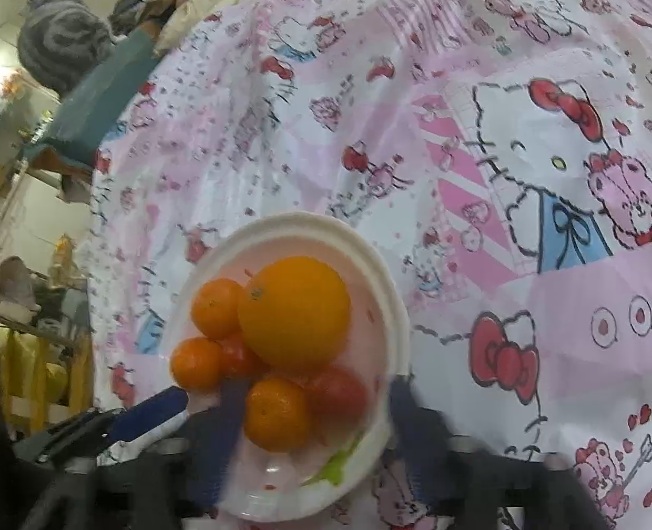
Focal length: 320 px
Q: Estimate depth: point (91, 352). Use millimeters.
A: 1133 mm
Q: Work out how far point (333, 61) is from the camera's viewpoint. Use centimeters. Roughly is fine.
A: 30 cm
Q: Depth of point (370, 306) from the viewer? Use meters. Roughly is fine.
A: 0.17 m
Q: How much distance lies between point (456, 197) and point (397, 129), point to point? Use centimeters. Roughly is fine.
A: 9 cm
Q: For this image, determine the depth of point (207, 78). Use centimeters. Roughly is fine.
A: 41 cm
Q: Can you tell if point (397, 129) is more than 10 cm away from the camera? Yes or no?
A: Yes
